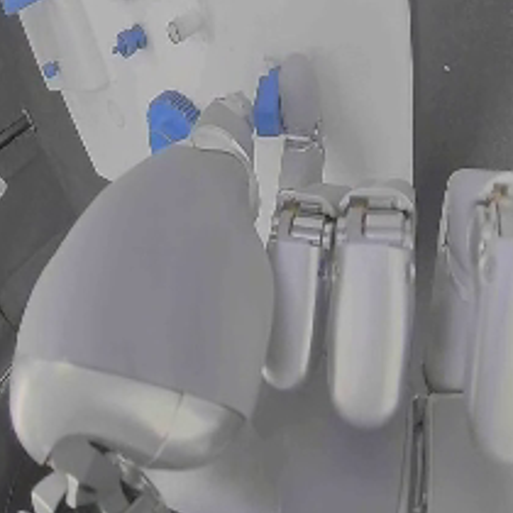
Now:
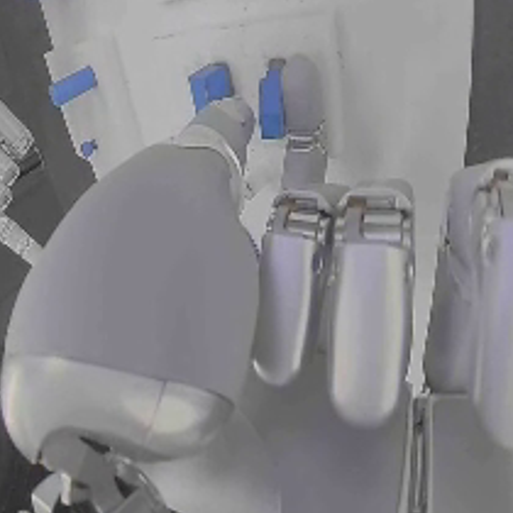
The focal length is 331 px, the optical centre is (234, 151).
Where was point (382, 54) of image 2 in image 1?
out of view
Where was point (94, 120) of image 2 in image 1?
[53, 37]
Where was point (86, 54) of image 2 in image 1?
out of view
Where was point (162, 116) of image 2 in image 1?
out of view
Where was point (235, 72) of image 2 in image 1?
out of view
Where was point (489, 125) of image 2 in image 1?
out of view
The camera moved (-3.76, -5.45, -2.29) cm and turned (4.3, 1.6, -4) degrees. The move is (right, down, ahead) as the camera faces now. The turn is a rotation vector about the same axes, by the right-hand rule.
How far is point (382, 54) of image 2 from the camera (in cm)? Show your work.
Same point in image 1: out of view, so can't triangulate
Depth by eye ≈ 12.2 cm
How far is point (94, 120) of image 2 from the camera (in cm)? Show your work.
Same point in image 1: (53, 37)
Lens distortion: too large to triangulate
Depth by eye ≈ 30.5 cm
